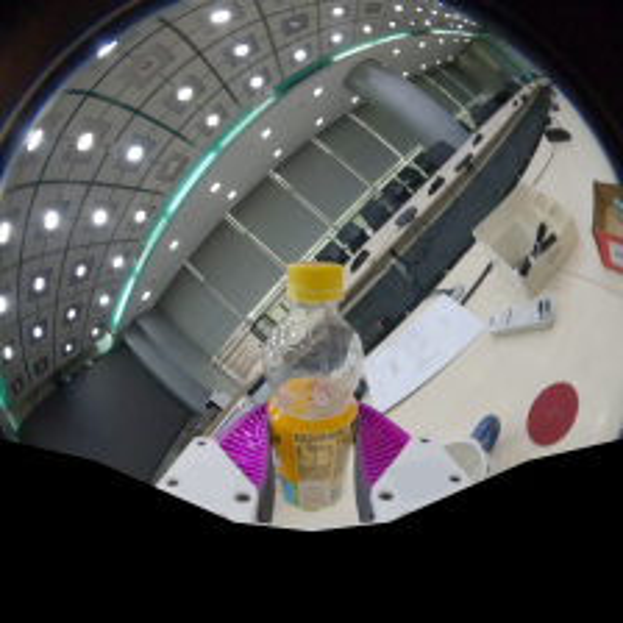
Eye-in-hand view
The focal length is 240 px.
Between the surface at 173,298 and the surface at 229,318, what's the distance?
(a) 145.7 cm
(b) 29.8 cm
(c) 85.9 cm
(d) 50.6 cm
a
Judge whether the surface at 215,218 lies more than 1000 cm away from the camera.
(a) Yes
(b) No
b
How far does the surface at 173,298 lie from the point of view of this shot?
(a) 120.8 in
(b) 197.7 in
b
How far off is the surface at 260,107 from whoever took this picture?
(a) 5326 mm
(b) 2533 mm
b
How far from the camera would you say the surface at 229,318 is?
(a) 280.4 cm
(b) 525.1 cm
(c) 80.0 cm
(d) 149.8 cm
b
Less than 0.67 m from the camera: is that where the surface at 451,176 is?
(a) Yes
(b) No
b
